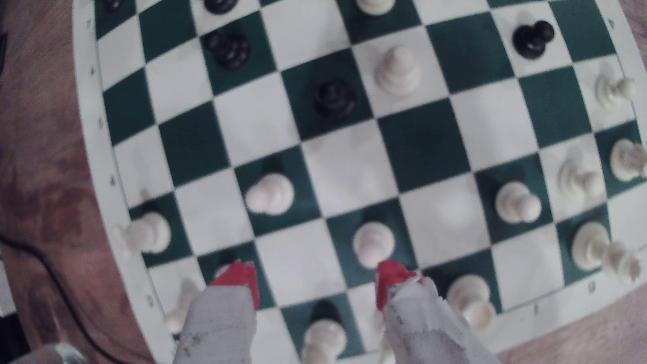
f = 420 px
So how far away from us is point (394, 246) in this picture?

0.199 m

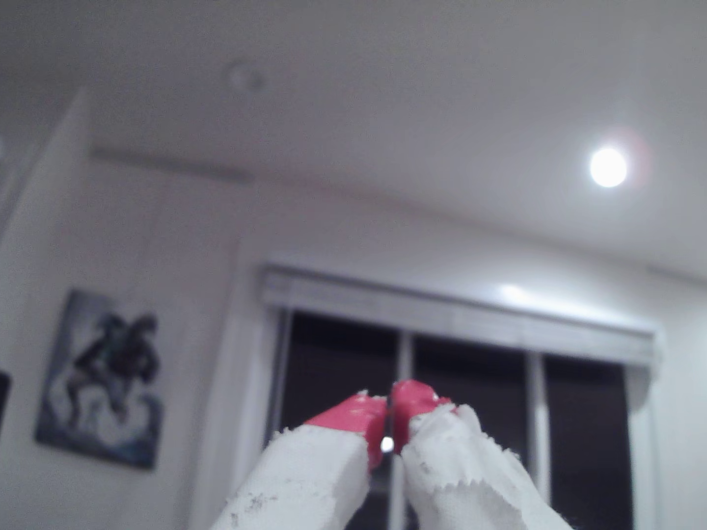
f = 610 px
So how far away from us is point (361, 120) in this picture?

1.270 m

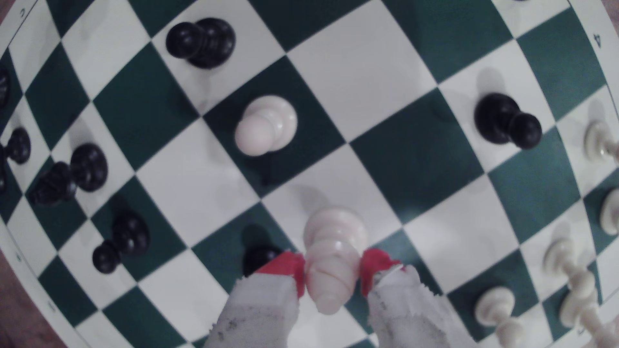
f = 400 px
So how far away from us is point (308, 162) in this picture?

0.139 m

